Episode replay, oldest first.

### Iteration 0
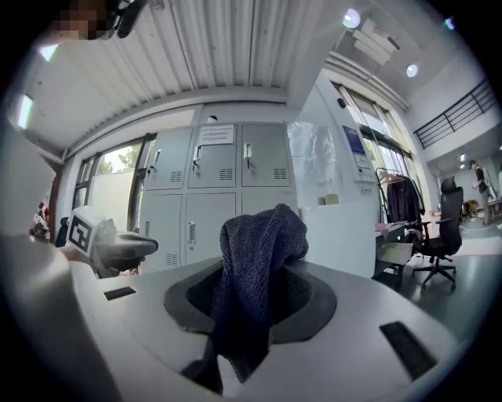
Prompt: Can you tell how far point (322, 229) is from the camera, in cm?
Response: 54.0

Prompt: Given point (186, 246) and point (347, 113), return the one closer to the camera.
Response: point (186, 246)


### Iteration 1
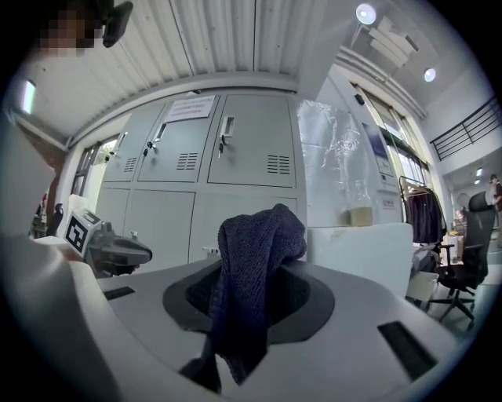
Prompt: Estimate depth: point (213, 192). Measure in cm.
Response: 32.9

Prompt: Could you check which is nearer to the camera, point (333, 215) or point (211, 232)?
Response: point (211, 232)

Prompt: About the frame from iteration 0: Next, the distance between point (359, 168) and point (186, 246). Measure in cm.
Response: 193.5

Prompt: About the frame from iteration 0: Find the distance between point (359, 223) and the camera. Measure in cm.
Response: 54.4


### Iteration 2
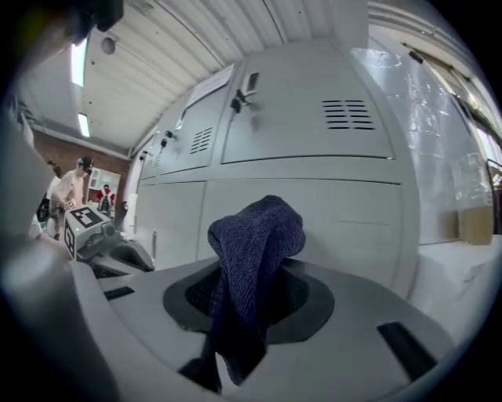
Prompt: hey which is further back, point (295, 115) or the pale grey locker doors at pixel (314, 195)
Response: point (295, 115)

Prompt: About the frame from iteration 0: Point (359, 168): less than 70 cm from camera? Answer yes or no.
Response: No


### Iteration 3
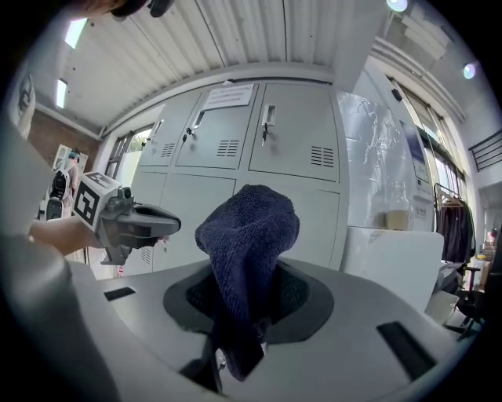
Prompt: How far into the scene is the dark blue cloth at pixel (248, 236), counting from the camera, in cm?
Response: 7.3

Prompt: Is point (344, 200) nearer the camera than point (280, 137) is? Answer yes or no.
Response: Yes

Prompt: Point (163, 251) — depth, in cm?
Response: 35.6

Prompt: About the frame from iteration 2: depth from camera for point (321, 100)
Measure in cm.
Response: 13.8

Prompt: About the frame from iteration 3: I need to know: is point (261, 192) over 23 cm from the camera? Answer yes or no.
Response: No

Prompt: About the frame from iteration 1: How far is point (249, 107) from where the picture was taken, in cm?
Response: 40.2

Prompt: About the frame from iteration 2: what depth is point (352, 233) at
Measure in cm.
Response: 10.2

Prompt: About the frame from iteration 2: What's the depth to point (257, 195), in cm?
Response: 16.2

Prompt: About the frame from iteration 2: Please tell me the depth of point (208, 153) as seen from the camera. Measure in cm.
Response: 22.9

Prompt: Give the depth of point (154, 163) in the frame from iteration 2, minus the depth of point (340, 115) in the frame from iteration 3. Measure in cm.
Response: 9.1

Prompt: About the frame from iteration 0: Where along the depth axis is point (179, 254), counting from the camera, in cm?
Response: 52.5

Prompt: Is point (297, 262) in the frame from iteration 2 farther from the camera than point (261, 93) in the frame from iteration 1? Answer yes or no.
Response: No

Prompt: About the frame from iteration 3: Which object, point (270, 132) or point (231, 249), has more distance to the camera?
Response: point (270, 132)

